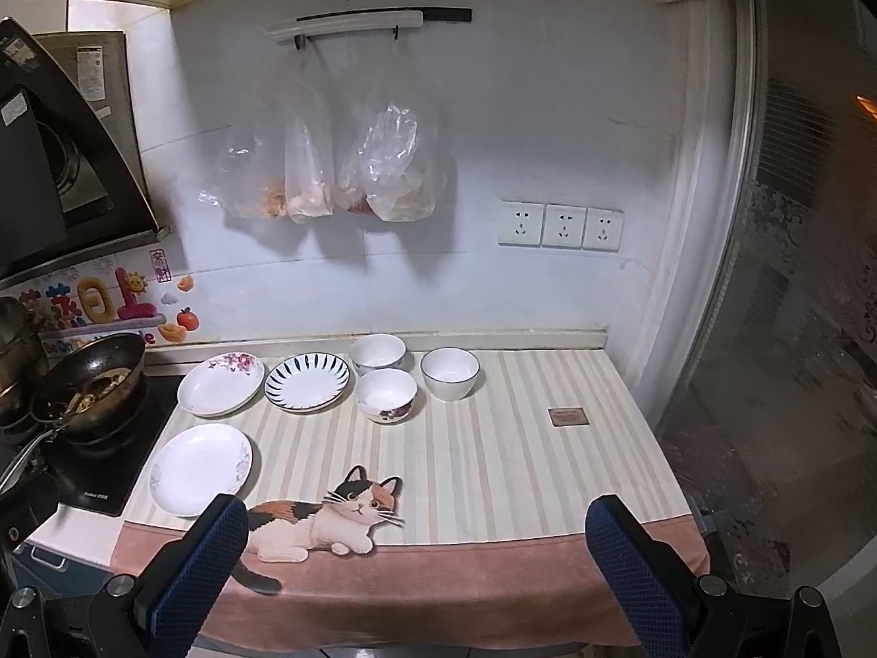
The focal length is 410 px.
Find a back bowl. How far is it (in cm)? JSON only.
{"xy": [378, 354], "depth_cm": 84.8}
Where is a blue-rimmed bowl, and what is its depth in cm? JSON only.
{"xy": [451, 374], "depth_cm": 82.9}
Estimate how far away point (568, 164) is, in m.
0.659
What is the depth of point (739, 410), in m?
0.616
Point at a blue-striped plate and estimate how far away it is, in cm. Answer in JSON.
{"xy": [305, 383], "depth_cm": 85.4}
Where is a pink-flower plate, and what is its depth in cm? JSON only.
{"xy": [220, 385], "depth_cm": 85.1}
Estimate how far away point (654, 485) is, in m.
0.617
